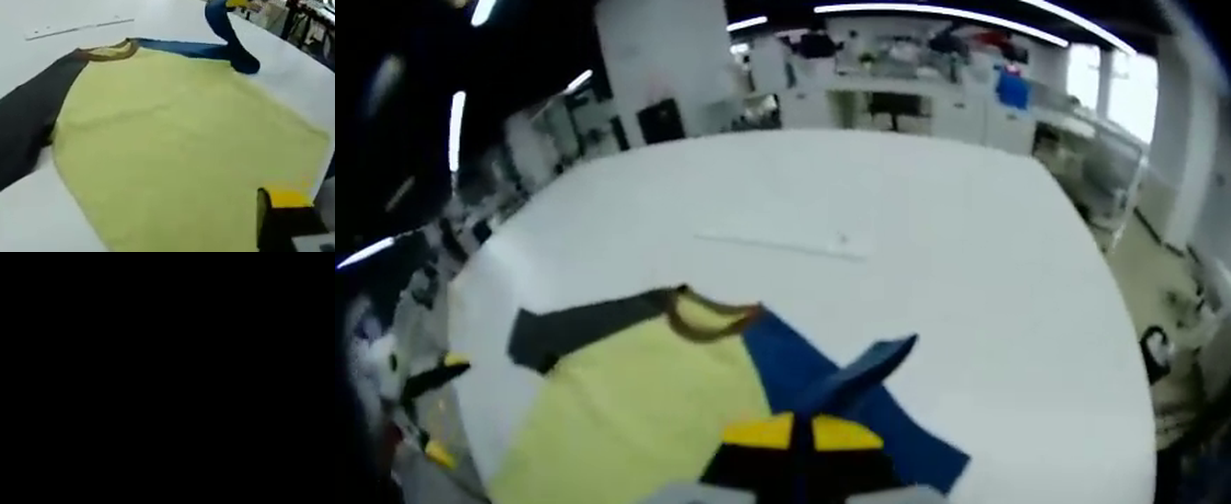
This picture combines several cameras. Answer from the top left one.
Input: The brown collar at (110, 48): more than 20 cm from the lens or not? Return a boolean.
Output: true
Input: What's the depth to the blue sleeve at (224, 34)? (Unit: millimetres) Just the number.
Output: 436
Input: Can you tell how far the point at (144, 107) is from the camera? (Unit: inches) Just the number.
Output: 13
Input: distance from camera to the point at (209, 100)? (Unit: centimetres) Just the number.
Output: 37
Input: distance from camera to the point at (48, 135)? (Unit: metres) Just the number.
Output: 0.25
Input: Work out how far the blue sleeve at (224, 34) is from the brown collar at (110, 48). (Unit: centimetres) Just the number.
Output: 23
